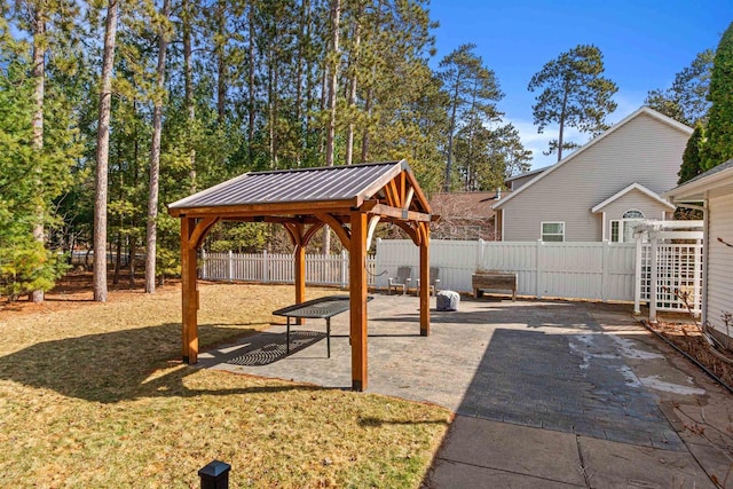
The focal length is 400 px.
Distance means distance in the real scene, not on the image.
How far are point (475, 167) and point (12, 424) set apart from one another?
135 feet

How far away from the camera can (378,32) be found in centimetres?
1800

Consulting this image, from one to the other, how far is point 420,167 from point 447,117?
17771 millimetres

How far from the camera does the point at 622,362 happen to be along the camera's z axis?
5773 millimetres

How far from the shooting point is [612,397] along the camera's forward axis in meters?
4.44

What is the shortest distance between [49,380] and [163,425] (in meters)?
2.36

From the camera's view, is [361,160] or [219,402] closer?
[219,402]

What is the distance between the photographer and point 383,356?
599cm

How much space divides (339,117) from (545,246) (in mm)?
8435

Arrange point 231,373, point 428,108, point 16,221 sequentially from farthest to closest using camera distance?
1. point 428,108
2. point 16,221
3. point 231,373

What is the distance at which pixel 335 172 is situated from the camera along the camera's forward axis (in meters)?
6.22

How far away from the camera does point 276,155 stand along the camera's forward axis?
1833 cm

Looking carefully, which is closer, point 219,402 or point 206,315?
point 219,402

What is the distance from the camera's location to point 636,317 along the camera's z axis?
9109mm

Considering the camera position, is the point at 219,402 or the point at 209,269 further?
the point at 209,269

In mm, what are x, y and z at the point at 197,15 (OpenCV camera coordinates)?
(-5700, -7729, 13664)

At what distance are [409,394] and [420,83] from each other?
19.6 m

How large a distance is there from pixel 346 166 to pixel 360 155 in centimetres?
1582

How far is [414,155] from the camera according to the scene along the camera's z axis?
2152 centimetres

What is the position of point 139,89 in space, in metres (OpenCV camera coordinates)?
(-6.56, -4.46, 11.69)

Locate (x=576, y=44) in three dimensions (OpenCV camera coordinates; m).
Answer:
(14.87, -14.18, 28.66)

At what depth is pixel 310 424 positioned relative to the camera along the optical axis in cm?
381

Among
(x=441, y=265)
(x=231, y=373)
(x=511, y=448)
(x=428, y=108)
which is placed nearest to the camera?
(x=511, y=448)
